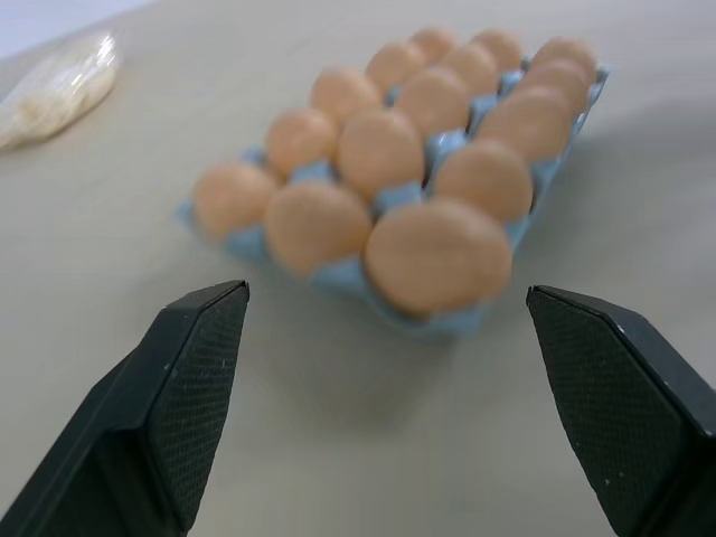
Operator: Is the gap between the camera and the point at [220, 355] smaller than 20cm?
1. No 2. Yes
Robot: 2
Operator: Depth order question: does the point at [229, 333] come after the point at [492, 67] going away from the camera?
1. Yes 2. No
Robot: 2
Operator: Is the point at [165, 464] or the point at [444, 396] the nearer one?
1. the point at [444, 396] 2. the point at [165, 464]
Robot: 2
